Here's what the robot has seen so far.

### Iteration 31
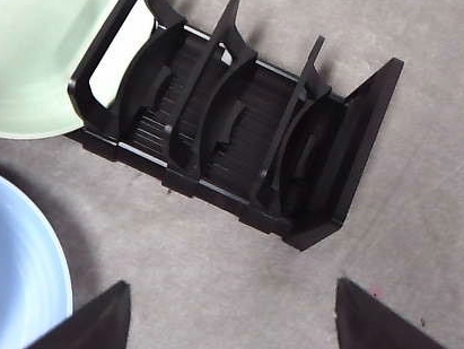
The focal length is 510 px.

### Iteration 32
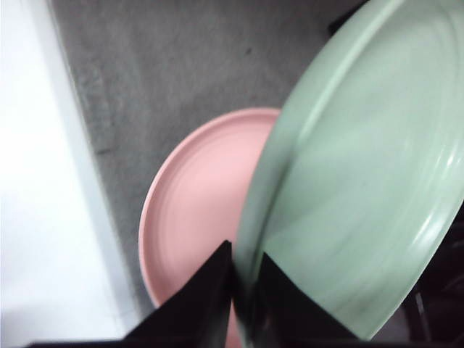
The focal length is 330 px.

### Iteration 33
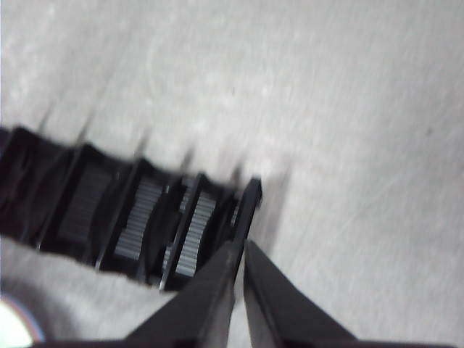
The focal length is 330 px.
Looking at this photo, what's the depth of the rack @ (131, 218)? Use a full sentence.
Relative to the camera, the rack @ (131, 218) sits at a depth of 33.8 cm.
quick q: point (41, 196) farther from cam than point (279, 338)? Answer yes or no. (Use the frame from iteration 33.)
Yes.
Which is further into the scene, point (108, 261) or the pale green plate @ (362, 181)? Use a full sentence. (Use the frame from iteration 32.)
Depth comparison of point (108, 261) and the pale green plate @ (362, 181): the farther is point (108, 261).
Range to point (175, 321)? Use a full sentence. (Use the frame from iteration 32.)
Point (175, 321) sits 7.2 cm from the camera.
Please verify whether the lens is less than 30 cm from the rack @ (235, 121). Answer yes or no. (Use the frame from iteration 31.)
No.
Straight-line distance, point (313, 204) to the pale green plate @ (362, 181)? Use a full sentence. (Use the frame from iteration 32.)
The segment joining point (313, 204) and the pale green plate @ (362, 181) has a length of 3.4 cm.
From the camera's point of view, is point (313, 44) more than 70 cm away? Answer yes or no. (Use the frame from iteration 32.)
No.
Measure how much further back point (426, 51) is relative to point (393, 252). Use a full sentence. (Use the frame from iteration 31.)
The distance from the camera to point (426, 51) exceeds that to point (393, 252) by 5.8 cm.
